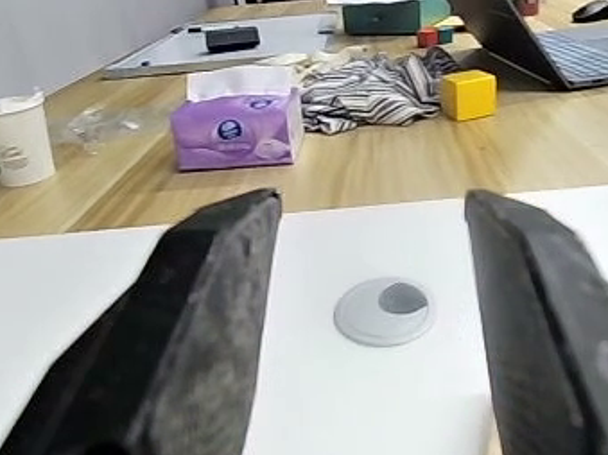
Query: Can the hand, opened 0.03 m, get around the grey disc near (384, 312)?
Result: Nope
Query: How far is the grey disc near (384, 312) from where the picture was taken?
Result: About 0.301 m
